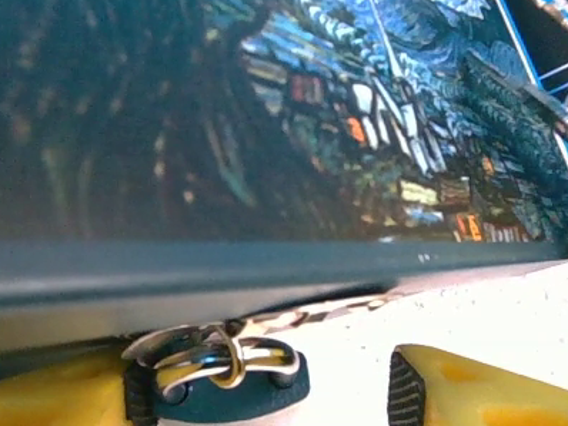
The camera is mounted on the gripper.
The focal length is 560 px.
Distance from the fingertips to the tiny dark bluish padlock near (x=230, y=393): 1.1 cm.
